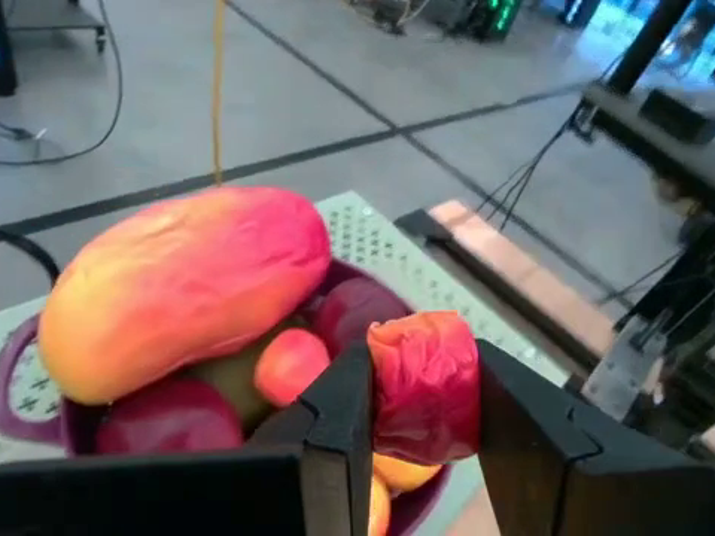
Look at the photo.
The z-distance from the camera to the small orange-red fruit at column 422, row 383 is 9.2 cm.
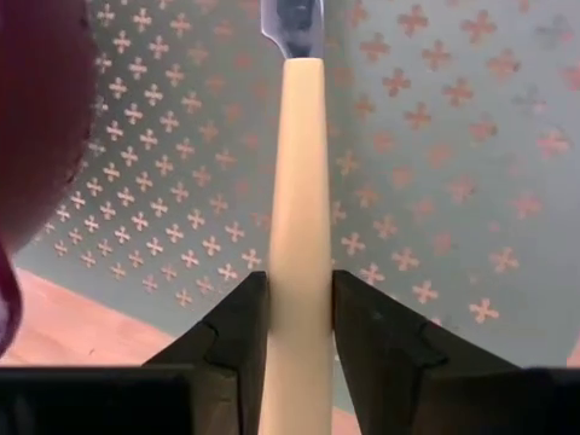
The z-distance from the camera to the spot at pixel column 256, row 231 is 13.5 cm.
